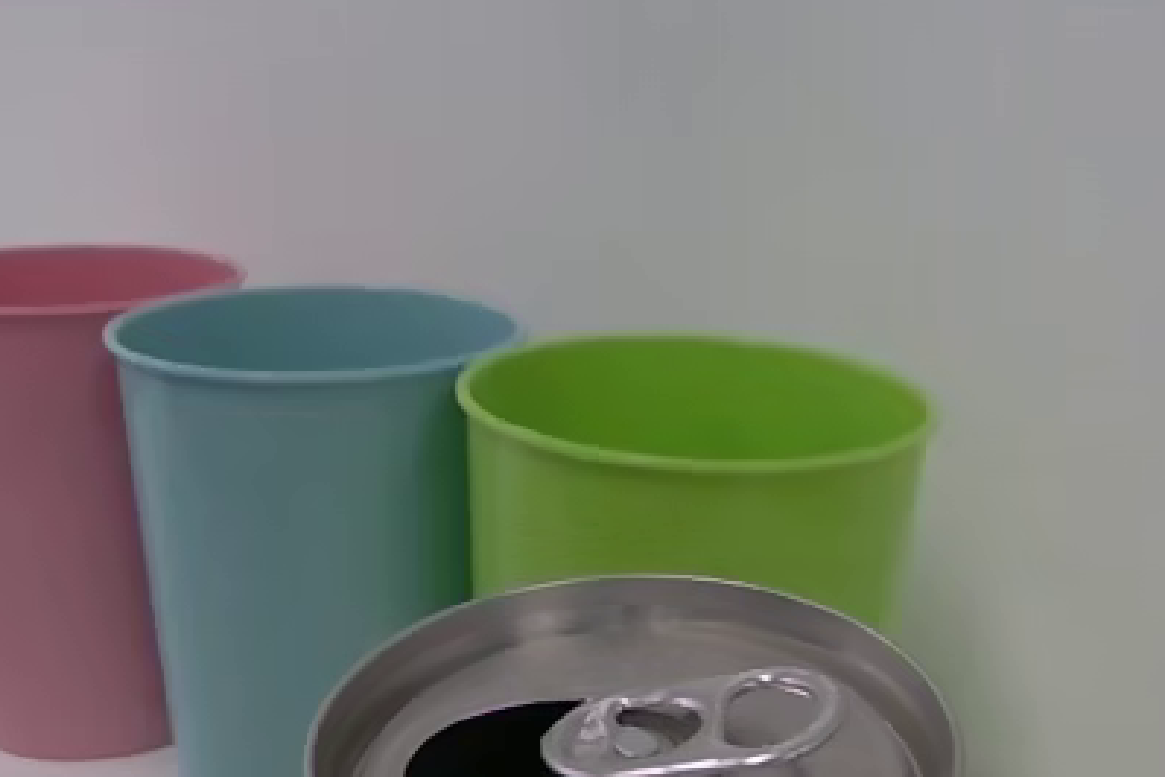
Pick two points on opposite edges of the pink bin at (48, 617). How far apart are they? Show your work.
Physical span ≈ 27.0 cm
Edges: (93, 246), (93, 755)
Apparent span = 755 - 246 = 509 px
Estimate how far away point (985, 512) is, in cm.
52.1
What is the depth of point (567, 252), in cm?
58.0
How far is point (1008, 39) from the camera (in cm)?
45.8
